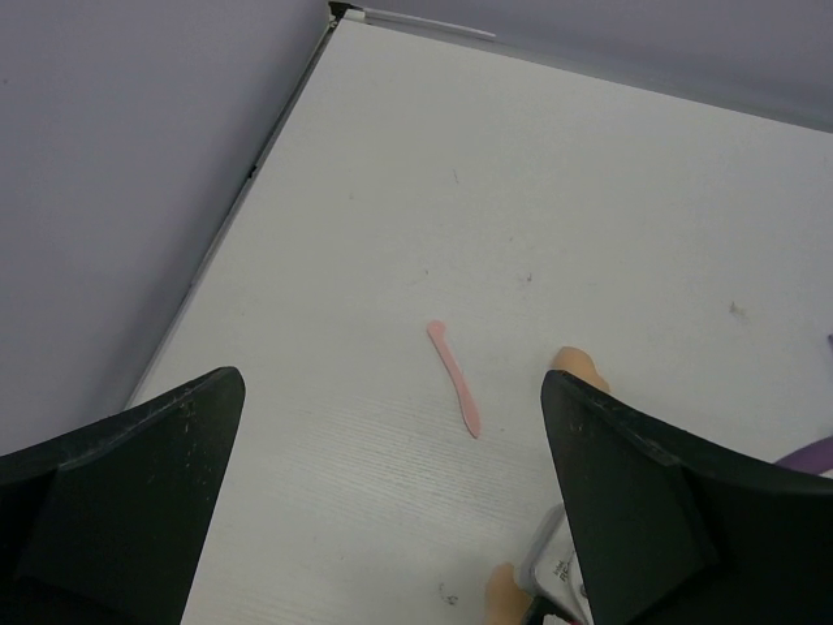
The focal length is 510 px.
The thin pink stick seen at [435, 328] is positioned to the gripper's right.
Ignoring sideways offset, the thin pink stick is ahead of the fingertips along the gripper's axis by 195 mm.
